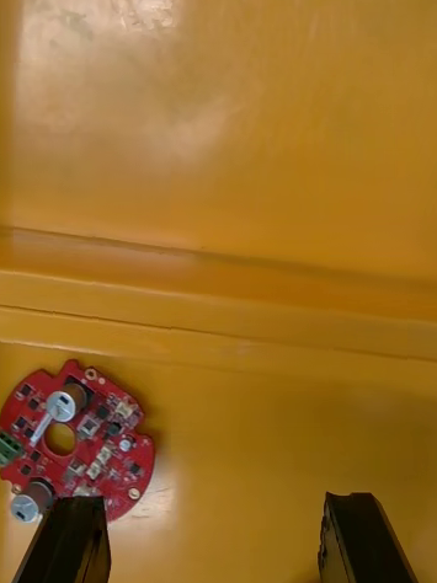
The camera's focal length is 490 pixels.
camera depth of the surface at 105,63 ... 22.5 centimeters.
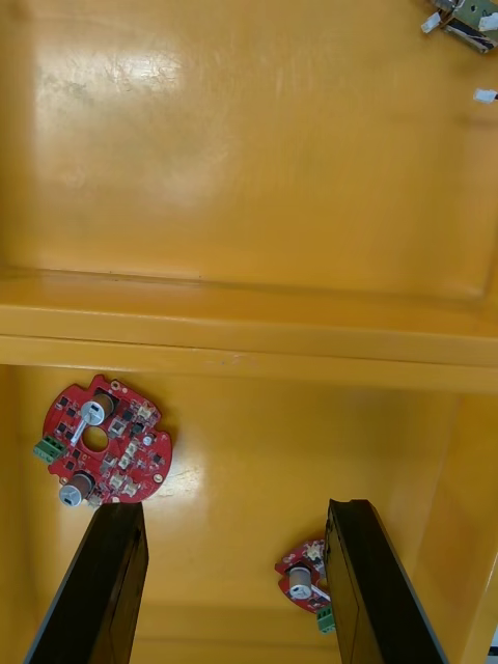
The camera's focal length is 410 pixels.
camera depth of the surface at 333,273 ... 25.0 centimeters.
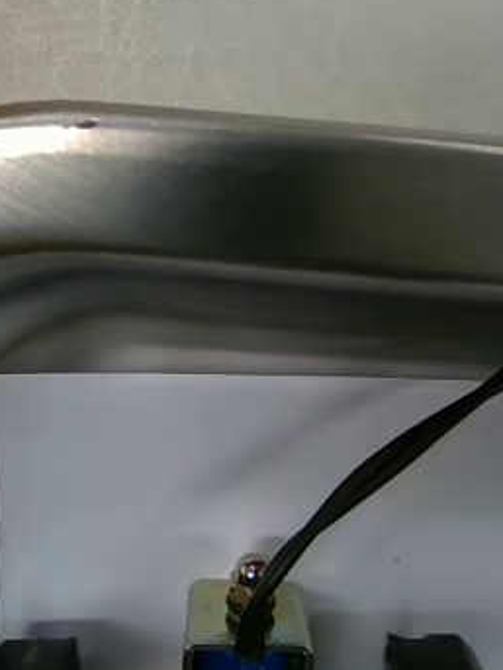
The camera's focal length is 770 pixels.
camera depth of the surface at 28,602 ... 10.1 centimeters.
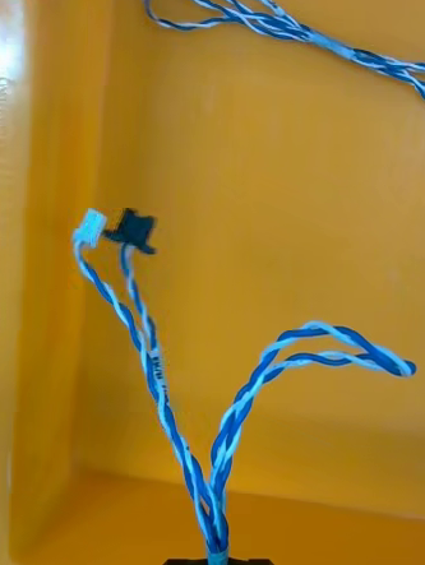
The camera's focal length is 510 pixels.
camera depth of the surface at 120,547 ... 20.5 centimeters.
